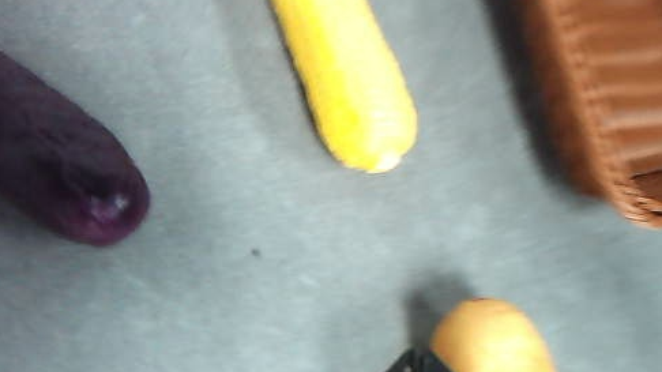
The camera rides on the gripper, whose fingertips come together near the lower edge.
In the wrist camera view, aligning the jaws with the eggplant takes a move of 13 cm left and 3 cm up.
Using the gripper's own axes, the move from the fingertips to the yellow vegetable at pixel (357, 91) is 3 cm left, 4 cm up and 18 cm forward.
In camera coordinates, the eggplant has a depth of 21 cm.
